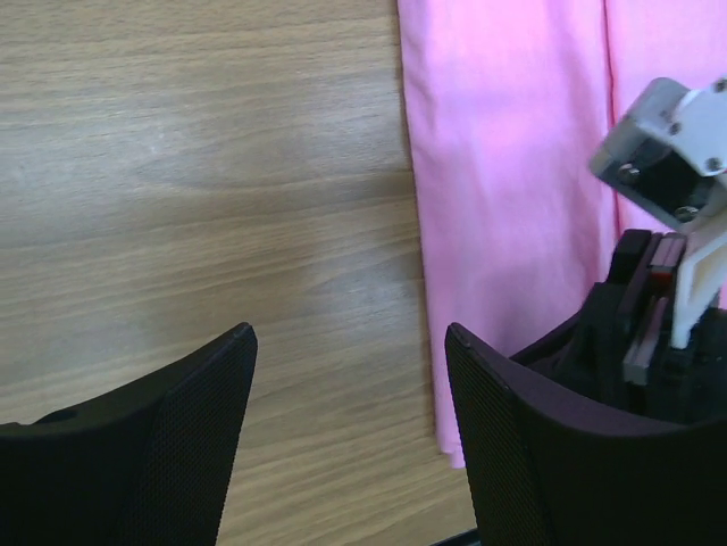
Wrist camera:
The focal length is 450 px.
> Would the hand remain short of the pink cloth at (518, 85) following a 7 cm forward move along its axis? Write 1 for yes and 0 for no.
1
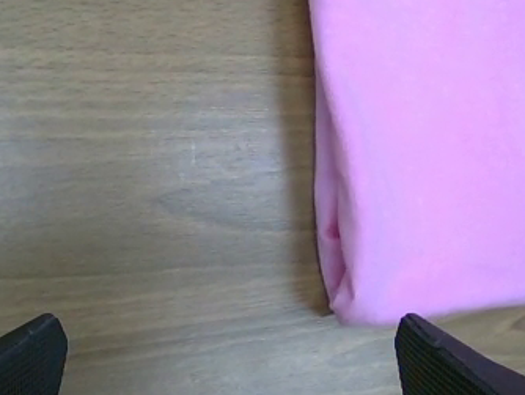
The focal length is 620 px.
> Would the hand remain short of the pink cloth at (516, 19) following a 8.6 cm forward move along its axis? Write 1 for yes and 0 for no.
1
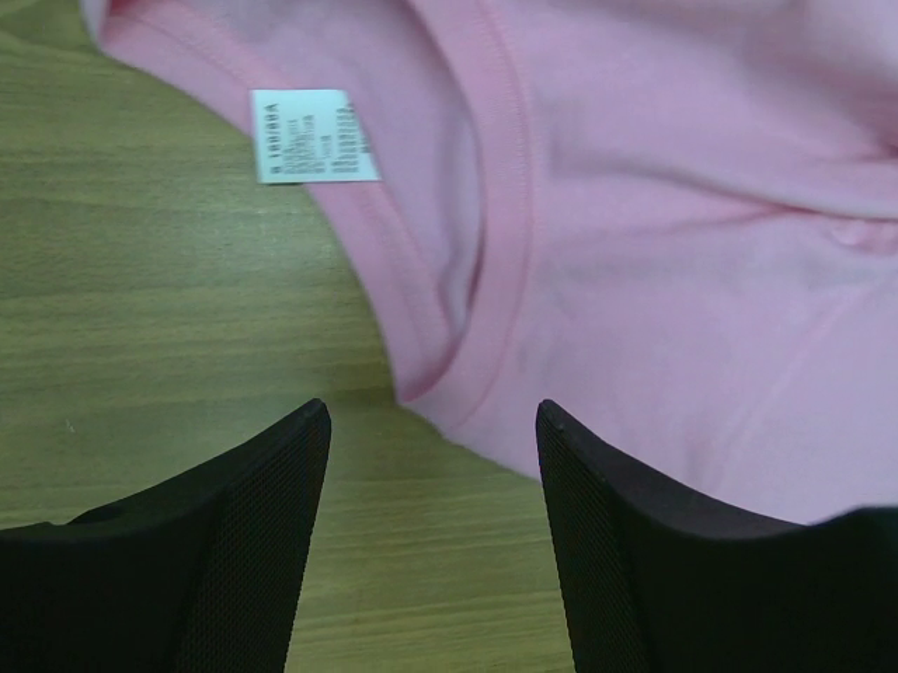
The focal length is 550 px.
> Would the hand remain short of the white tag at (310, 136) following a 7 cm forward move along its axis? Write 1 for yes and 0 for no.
1
